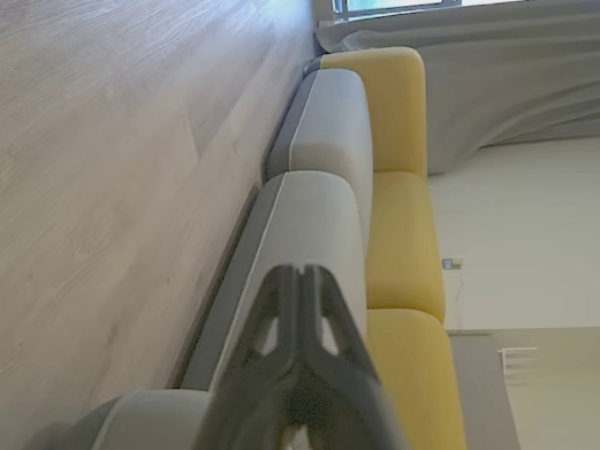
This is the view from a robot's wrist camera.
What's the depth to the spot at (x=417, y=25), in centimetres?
358.9 centimetres
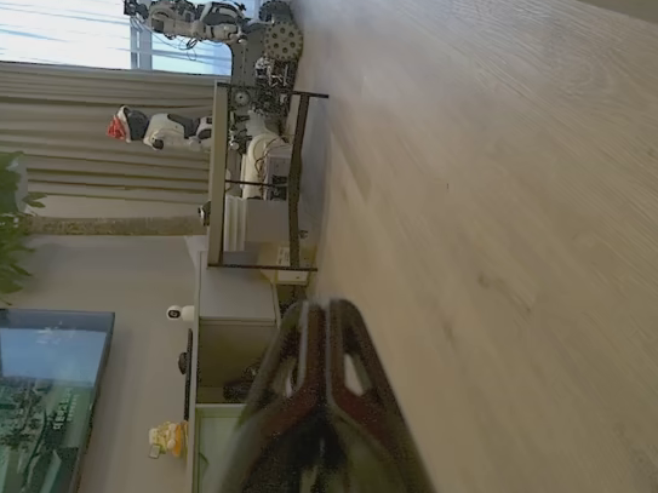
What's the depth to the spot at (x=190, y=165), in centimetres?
387.0 centimetres
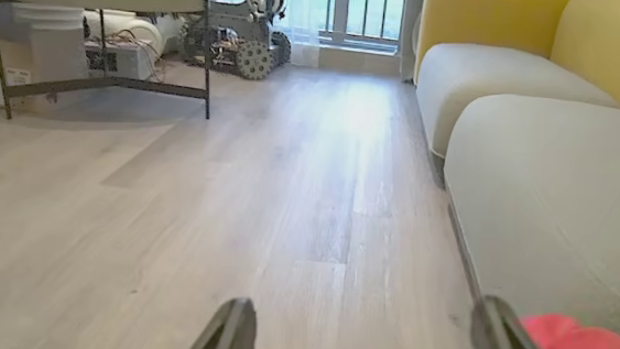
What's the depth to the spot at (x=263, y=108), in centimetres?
257.5 centimetres
